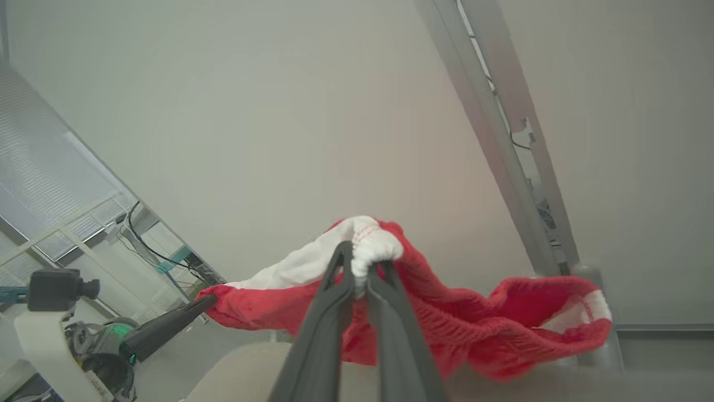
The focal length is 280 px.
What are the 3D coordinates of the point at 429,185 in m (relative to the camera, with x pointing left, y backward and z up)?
(-0.114, -0.422, 0.019)

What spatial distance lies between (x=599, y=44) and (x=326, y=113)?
1.067ft

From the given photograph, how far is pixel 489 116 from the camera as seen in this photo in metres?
0.34

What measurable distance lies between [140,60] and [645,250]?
2.766 ft

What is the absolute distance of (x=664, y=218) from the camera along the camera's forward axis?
0.31 metres

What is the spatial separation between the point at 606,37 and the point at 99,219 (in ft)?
7.92

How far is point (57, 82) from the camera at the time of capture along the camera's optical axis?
63.6cm

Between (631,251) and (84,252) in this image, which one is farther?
(84,252)

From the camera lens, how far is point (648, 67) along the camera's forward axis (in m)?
0.25

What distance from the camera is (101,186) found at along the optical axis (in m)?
1.74

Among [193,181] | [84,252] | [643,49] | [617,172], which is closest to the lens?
[643,49]

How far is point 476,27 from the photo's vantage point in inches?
11.54

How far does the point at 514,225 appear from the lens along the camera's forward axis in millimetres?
401

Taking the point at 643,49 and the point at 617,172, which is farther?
the point at 617,172

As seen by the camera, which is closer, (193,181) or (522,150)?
(522,150)

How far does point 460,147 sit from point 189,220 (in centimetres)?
73.4

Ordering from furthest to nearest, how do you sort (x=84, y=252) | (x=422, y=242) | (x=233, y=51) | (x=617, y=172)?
(x=84, y=252) → (x=422, y=242) → (x=233, y=51) → (x=617, y=172)

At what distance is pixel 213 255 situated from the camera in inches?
33.46

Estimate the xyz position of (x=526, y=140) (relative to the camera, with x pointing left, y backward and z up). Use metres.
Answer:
(-0.215, -0.341, 0.072)

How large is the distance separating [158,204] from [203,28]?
57.9 cm

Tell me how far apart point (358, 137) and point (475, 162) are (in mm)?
171

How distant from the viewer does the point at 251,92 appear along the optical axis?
0.43 metres

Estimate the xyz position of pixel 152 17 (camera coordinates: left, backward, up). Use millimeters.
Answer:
(319, -415, 283)
